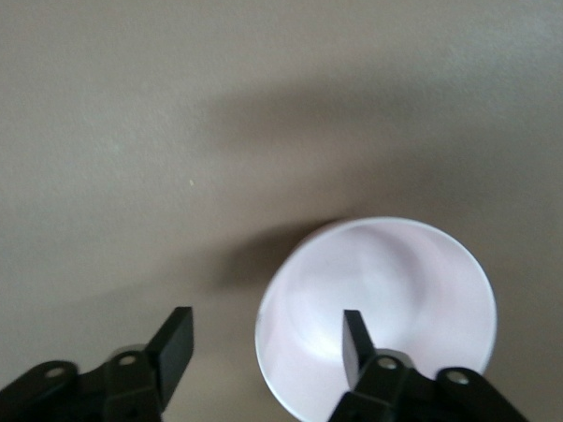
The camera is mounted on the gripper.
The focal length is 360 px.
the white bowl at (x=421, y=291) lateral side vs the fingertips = right
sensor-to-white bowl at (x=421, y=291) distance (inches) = 8.0
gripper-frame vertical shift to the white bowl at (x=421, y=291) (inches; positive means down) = -0.3
